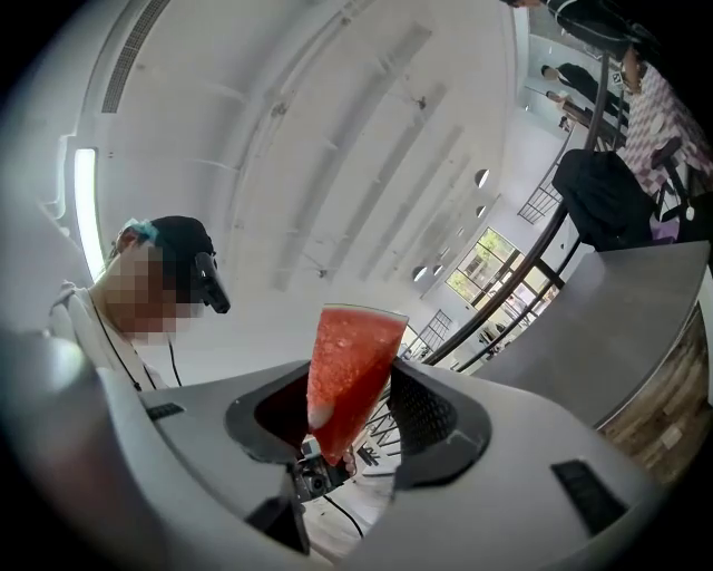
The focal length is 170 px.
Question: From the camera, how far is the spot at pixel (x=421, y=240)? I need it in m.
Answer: Estimated at 5.891 metres.

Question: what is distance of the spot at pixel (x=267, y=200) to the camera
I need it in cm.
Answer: It's 200.0 centimetres away.

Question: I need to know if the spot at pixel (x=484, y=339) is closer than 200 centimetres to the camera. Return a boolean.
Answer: false

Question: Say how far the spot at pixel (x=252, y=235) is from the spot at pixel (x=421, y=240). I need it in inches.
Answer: They're about 215.2 inches apart.

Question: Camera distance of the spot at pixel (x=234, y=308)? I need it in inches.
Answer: Estimated at 99.7 inches.

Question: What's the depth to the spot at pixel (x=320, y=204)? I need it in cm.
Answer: Looks like 251.7 centimetres.

